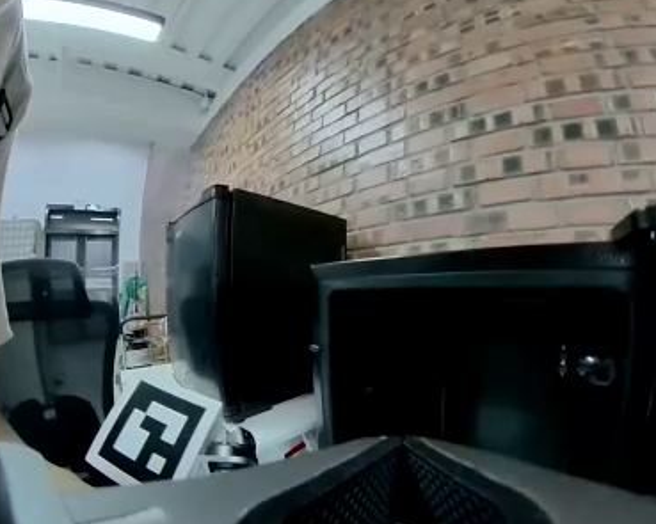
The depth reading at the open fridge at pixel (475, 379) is 43.0 centimetres.
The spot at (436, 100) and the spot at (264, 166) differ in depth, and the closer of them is the spot at (436, 100).
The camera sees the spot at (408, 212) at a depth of 66.8 centimetres.
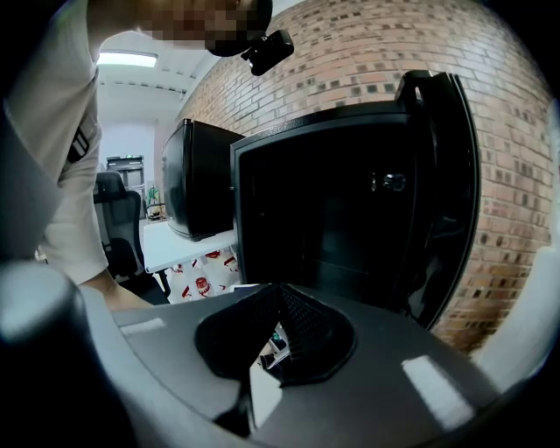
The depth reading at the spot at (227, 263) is 80.1 centimetres.
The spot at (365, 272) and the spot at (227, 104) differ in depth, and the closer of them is the spot at (365, 272).
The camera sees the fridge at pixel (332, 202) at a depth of 44.9 centimetres.
